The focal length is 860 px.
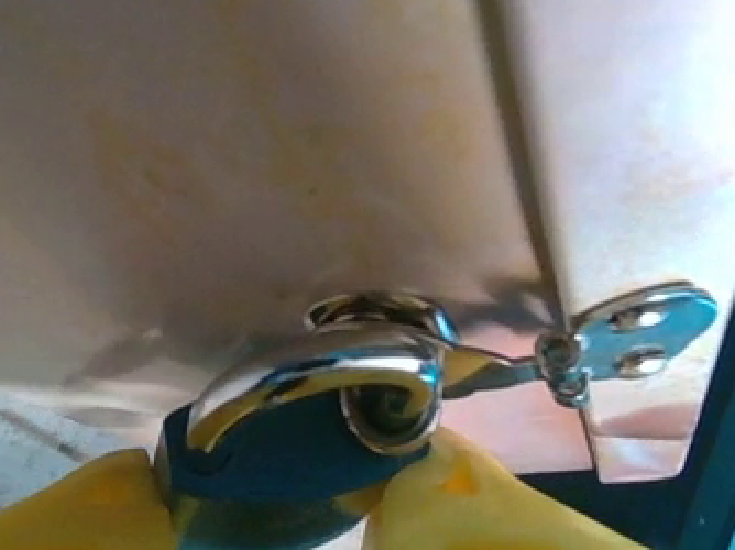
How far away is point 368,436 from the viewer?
79mm

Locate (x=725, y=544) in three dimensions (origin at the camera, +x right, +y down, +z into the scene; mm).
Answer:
(253, 190, 671)

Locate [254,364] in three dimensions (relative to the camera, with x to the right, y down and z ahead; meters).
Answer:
(-0.010, 0.007, 0.074)

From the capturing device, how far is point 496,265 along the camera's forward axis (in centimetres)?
7.3

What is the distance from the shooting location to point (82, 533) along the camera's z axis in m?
0.072

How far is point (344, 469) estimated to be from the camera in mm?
80

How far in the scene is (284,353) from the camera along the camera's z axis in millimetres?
73

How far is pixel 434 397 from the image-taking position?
75 mm

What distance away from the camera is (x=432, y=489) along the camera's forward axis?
0.082 m

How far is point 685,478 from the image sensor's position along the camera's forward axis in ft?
2.231

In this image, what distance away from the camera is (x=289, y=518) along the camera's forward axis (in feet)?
0.268
